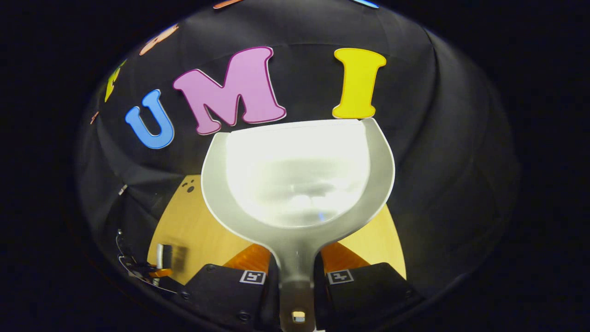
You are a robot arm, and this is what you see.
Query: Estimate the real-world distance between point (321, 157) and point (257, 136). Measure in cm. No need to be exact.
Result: 9 cm
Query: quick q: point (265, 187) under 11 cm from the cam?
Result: No
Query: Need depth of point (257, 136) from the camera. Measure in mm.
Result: 181 mm
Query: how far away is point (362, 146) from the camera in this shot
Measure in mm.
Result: 157 mm
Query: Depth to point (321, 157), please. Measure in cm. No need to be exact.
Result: 16 cm
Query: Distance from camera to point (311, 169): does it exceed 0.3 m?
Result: No
